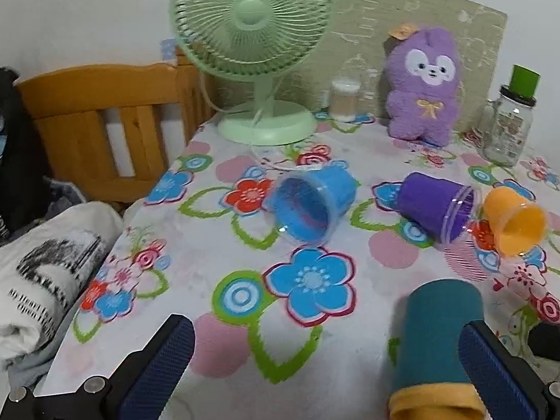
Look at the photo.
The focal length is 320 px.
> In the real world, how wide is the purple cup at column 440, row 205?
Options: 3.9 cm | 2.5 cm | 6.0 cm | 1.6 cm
6.0 cm
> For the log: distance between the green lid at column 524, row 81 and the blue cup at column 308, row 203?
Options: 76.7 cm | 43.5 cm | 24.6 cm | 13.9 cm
43.5 cm
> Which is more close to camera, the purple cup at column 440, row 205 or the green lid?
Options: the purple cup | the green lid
the purple cup
